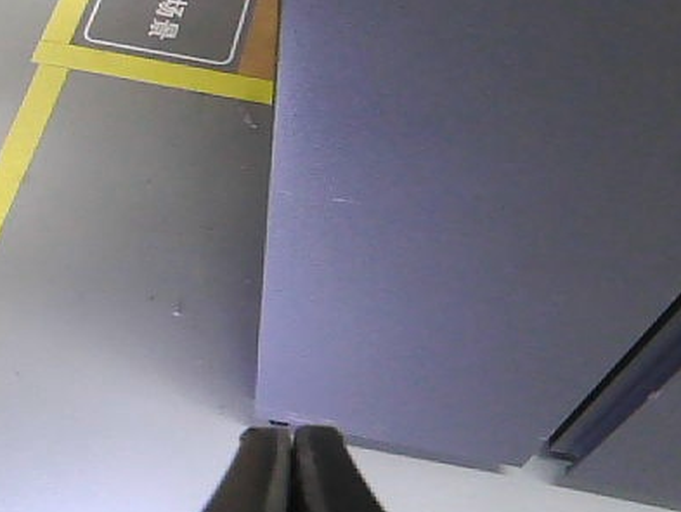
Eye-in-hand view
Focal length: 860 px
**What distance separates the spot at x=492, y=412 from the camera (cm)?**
About 100.9 centimeters

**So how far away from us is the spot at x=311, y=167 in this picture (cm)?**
About 68.3 centimeters

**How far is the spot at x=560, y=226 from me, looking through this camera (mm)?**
About 701 millimeters

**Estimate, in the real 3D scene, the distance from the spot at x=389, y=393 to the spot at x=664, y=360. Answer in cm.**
About 30.4 centimeters

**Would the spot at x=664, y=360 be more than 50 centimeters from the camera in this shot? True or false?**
True

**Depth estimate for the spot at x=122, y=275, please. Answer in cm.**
About 129.1 centimeters

